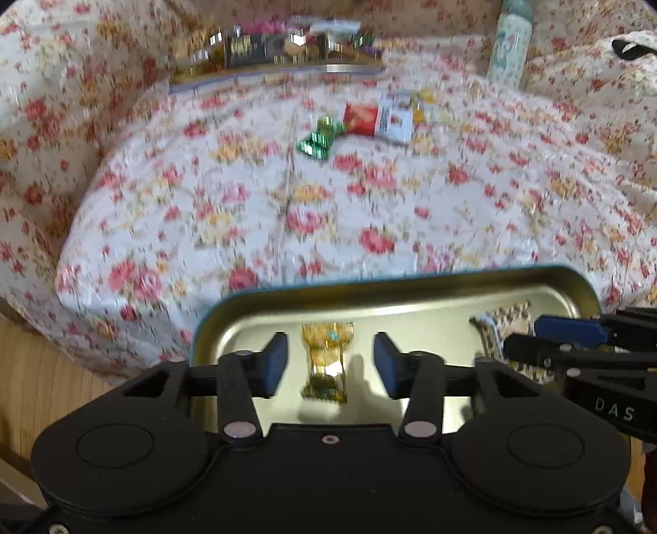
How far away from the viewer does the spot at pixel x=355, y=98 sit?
338 millimeters.
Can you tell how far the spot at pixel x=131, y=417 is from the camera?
54 millimeters.
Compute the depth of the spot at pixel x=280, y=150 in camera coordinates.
279 millimeters.
